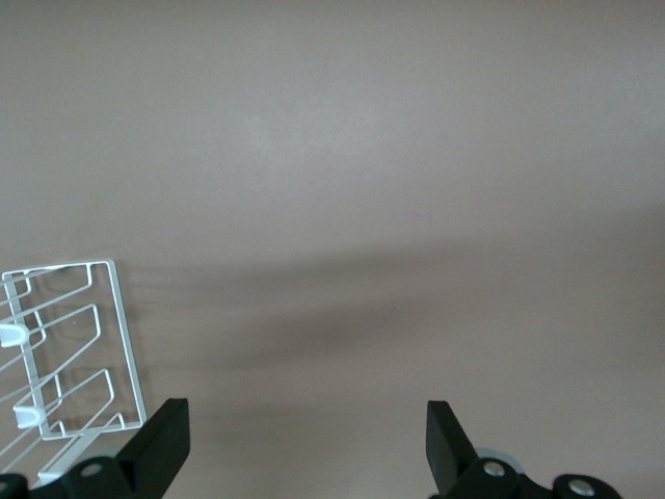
Operator: Estimate the camera's range to the point at (x=232, y=26). Report lengths in cm.
Robot: 46.4 cm
Operator: Quick check: how far is the rack at (x=74, y=355) from the point at (x=576, y=113)? Report lengths in cm.
Robot: 67.8 cm
Operator: How far from the point at (x=232, y=26) is the point at (x=338, y=99)? Report lengths in cm.
Robot: 14.7 cm
Operator: What's the distance from my viewpoint to the rack at (x=74, y=355)? Report lengths in cm.
Robot: 47.8 cm
Operator: depth from camera for the point at (x=367, y=116)
Report lengths in cm.
Robot: 48.6 cm
Operator: Guess how far the point at (x=234, y=185) is from the lens. Report lengths in cm.
Robot: 49.4 cm
Operator: Need depth of the point at (x=338, y=99) from the camera. Report lengths in cm.
Robot: 48.1 cm
